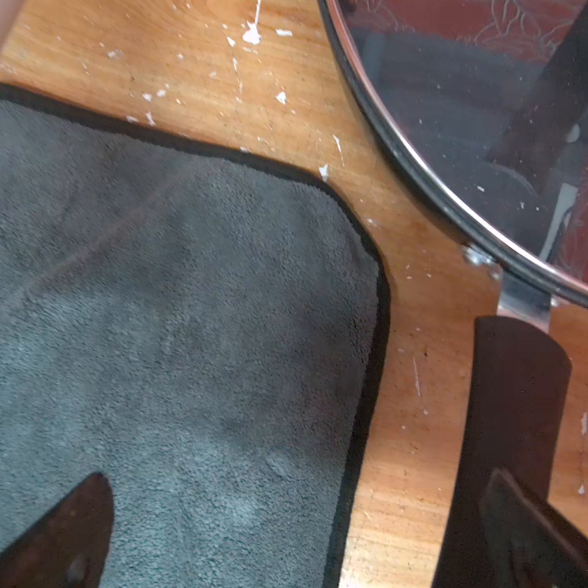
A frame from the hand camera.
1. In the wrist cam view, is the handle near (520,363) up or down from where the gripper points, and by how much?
Go 0.1cm up.
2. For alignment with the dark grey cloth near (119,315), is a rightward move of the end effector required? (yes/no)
No
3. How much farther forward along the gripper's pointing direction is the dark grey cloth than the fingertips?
Approximately 11.1cm.
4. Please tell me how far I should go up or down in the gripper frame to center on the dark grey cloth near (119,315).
You'd move 2.3cm down.
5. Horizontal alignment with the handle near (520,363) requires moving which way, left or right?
Right for the handle near (520,363).
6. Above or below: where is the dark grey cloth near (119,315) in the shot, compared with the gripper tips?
The dark grey cloth near (119,315) appears above the gripper tips in the shot.
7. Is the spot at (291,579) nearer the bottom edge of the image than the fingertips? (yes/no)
Yes.
